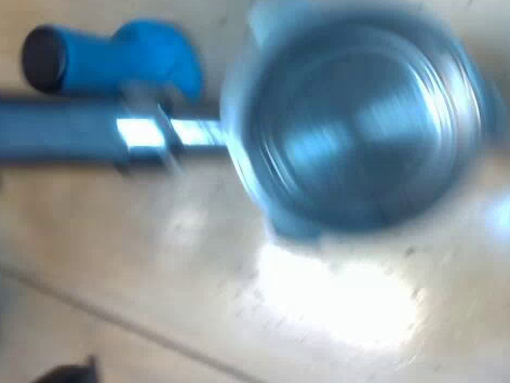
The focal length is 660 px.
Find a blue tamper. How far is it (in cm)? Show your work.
Pixel: (113, 56)
Edge pixels: (21, 53), (198, 61)
Size in pixels = √((198 - 21)² + (61 - 53)²) = 177 px
True size ≈ 7.2 cm
Depth = focal length · true size / size in pixels = 660 · 7.2 / 177 = 26.8 cm
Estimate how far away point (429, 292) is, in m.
0.272
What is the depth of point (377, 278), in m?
0.279
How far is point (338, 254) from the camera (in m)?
0.284
